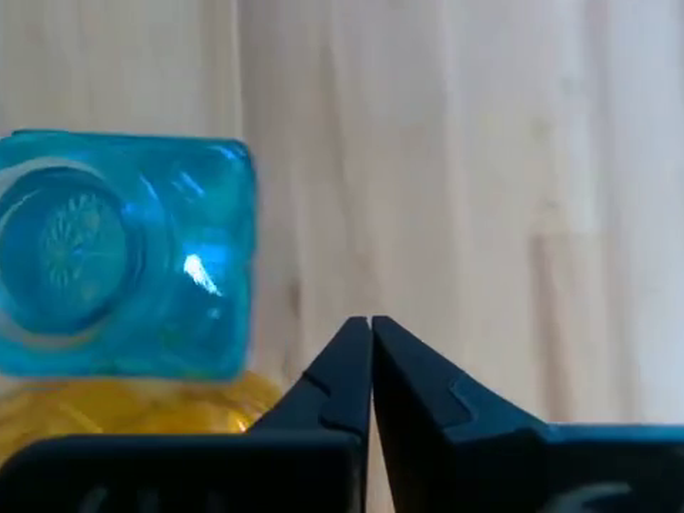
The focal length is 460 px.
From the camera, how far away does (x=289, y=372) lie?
0.842 ft

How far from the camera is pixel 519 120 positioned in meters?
0.273

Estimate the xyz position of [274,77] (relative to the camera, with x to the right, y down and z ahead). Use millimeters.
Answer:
(-38, -101, 262)

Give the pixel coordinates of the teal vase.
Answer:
(93, 257)

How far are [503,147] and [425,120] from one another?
0.048m

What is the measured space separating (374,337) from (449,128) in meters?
0.206

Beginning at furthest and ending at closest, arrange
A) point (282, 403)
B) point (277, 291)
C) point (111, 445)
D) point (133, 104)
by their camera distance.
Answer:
point (277, 291) > point (133, 104) > point (282, 403) > point (111, 445)

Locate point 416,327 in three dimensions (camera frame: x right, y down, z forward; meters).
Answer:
(0.042, 0.040, 0.264)

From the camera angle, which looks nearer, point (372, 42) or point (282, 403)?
point (282, 403)

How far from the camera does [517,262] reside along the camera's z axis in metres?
0.270

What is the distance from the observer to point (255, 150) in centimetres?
25.9

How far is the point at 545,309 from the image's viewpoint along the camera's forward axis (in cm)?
27.0

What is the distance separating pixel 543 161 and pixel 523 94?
0.041 metres

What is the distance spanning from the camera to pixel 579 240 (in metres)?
0.274

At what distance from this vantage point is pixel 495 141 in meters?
0.272

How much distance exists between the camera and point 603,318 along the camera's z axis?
27.3 cm

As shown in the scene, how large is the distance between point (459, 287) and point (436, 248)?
0.025 metres

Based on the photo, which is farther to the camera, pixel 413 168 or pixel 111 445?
pixel 413 168
